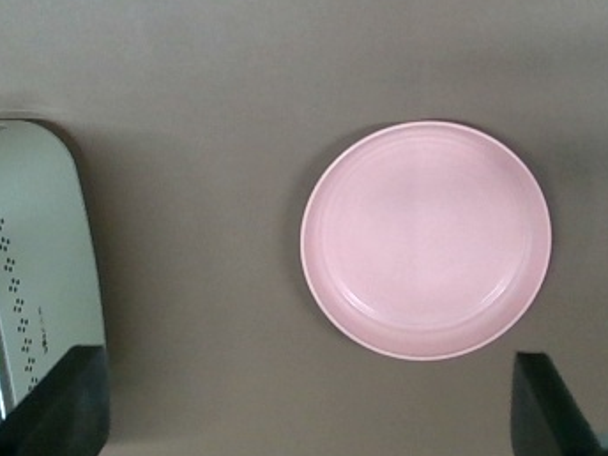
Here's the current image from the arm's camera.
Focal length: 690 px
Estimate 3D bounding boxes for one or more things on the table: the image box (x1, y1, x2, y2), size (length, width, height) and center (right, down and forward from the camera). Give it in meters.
1. pink plate: [300, 122, 551, 361]; [0.193, 0.192, 0.019]; [0.098, 0.011, 0.558] m

